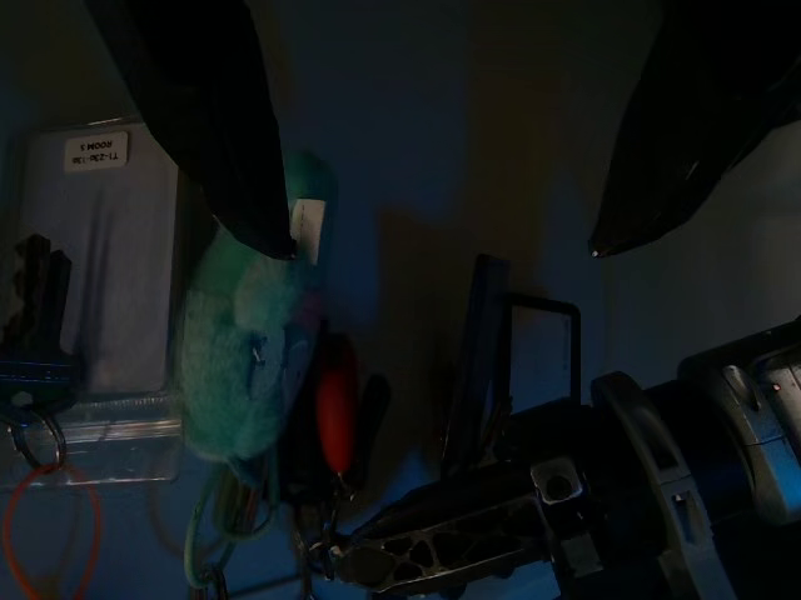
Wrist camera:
Query: What's the real length of the small white tag near <90, 153>, longest dimension? I need it in cm. No need to be exact. Just the number.
Result: 2
Query: Estimate the distance between the camera and the small white tag near <90, 153>. I need it in cm. No need to be exact. Just the number.
Result: 16
